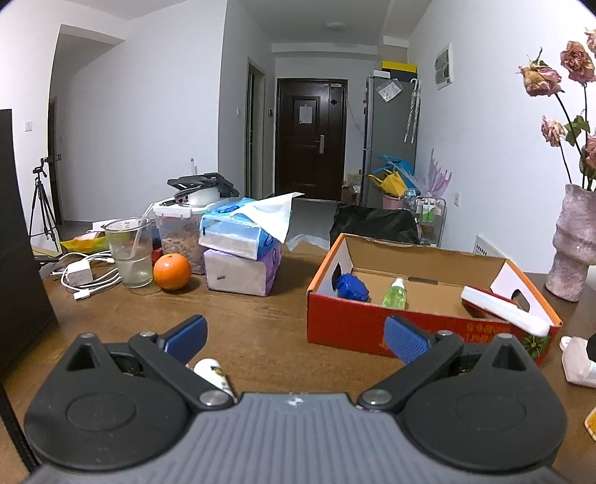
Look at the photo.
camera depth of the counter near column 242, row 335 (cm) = 33.5
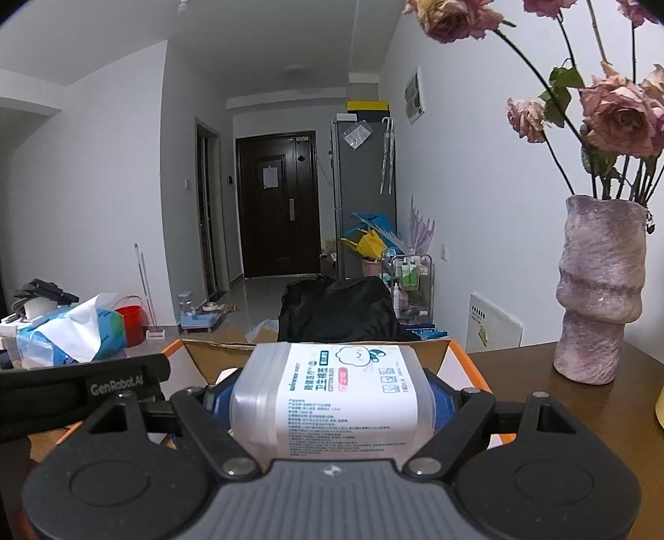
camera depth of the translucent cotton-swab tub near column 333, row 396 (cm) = 10.5
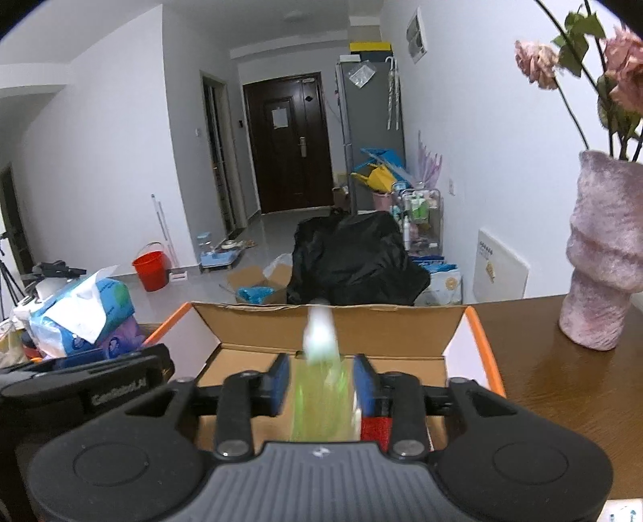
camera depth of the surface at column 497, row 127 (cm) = 87.6
